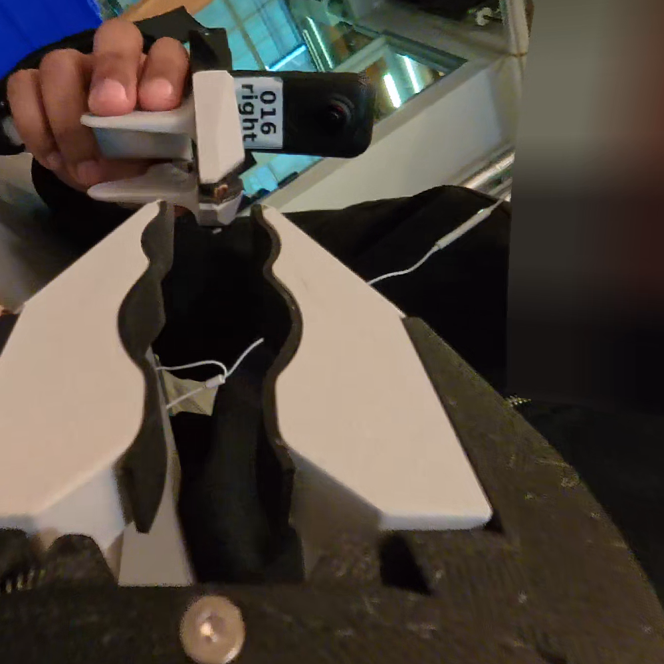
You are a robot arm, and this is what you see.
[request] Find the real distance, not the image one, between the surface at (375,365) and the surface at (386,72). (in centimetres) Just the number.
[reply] 459.5
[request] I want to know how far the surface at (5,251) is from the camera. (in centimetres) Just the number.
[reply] 24.1
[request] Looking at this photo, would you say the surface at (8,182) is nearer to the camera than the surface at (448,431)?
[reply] no
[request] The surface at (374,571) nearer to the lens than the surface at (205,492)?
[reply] yes
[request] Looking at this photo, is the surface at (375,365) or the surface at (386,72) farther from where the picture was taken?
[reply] surface at (386,72)
